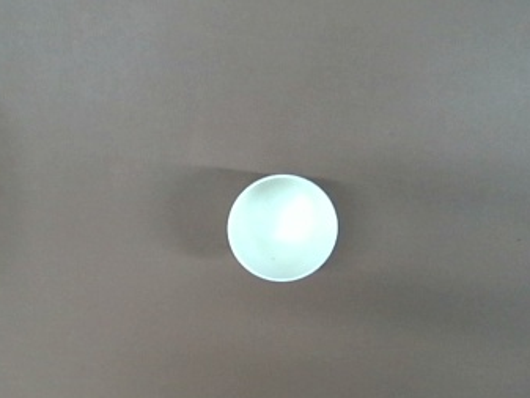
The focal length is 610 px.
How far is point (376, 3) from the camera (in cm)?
47.4
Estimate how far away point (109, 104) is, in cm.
50.1
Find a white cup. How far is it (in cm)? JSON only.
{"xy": [283, 217], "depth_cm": 47.2}
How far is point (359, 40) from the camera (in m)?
0.481
